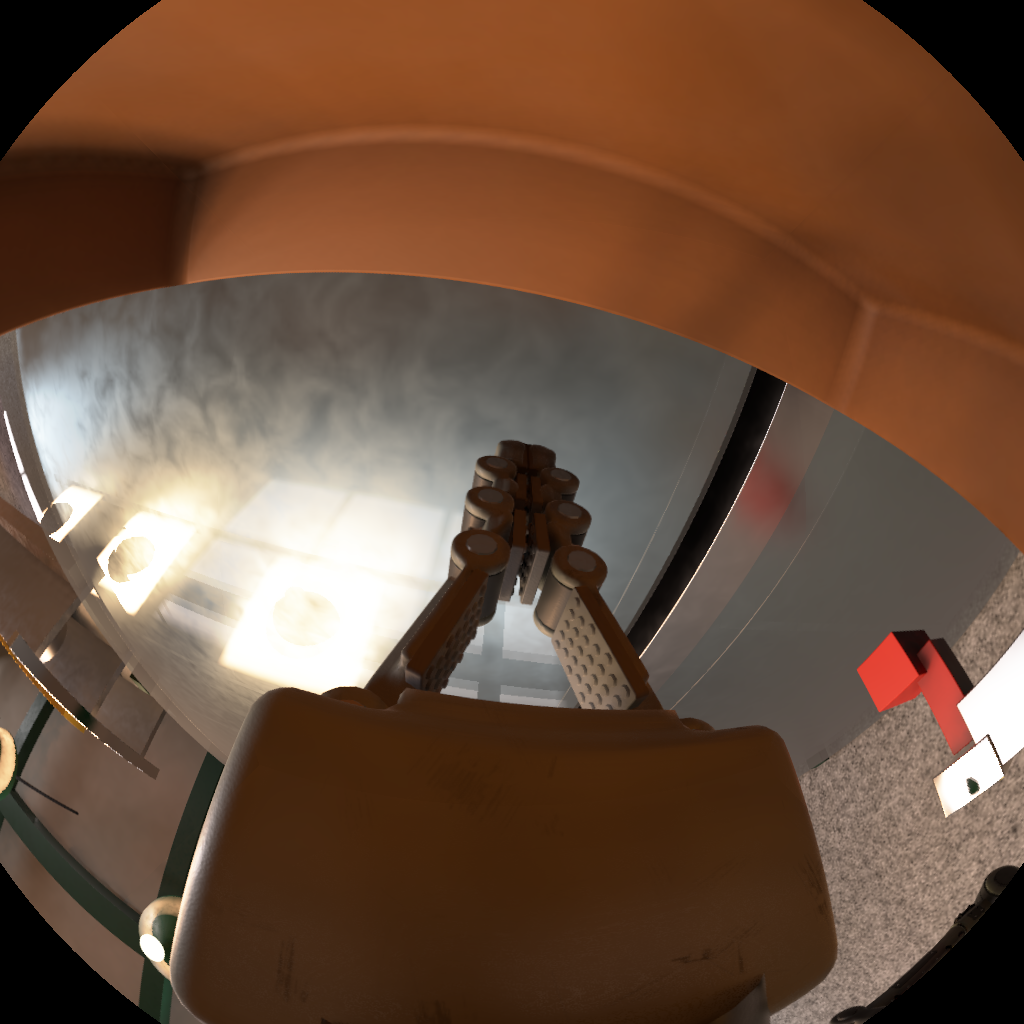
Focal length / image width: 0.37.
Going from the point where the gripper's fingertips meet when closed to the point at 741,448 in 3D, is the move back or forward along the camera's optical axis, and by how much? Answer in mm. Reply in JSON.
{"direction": "forward", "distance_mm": 220}

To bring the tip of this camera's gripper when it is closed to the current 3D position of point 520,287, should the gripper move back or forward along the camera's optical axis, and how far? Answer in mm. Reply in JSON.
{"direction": "back", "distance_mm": 58}

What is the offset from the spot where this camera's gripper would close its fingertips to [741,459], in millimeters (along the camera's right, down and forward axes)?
(257, -49, 218)

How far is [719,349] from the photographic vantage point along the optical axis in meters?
0.097

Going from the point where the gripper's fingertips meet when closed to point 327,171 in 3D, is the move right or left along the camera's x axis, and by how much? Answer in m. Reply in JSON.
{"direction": "left", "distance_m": 0.059}

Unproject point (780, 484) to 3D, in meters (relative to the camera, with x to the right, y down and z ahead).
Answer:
(0.311, -0.032, 0.356)

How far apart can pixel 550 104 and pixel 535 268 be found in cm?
4.7

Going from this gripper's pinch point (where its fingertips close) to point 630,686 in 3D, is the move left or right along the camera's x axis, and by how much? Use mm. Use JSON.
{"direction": "right", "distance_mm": 19}

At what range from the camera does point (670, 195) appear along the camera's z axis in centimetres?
7.2

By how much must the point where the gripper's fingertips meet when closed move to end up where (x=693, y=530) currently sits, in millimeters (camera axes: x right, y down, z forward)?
(235, 36, 303)

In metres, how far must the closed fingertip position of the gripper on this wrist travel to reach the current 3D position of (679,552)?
0.405

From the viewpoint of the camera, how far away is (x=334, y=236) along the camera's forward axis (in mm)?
81

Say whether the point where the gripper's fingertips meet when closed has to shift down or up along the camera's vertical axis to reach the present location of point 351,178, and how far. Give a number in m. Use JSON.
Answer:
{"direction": "up", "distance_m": 0.086}

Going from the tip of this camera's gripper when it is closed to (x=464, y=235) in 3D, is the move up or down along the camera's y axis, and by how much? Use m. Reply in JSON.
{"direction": "up", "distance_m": 0.065}

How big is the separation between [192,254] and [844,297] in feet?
0.764

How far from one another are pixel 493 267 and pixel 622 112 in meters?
0.055

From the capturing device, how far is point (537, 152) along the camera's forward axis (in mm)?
68

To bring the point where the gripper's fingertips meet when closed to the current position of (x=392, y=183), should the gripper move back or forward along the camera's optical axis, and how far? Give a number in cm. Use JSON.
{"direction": "back", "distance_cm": 7.6}

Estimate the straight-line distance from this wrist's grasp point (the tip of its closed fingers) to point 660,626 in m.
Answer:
0.431

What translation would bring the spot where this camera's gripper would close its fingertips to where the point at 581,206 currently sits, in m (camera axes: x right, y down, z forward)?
(0.015, -0.072, -0.072)
